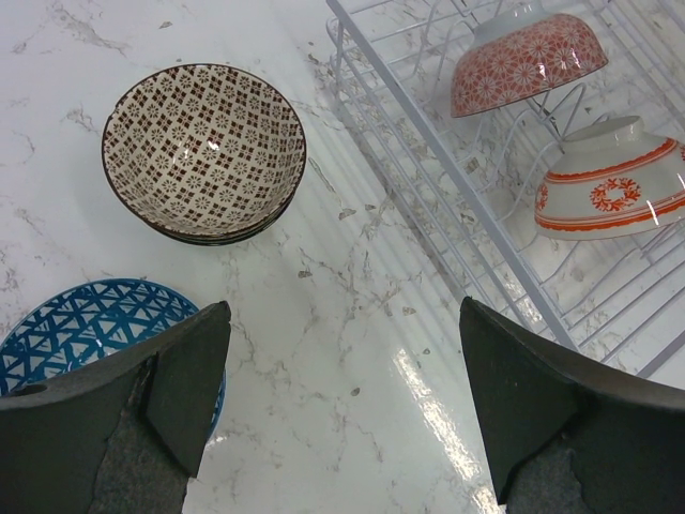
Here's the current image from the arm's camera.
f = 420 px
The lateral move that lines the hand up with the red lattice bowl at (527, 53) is 121 millimetres to the right.
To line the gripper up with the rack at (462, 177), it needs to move 65 millimetres to the right.
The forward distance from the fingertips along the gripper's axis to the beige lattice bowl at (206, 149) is 170 millimetres.
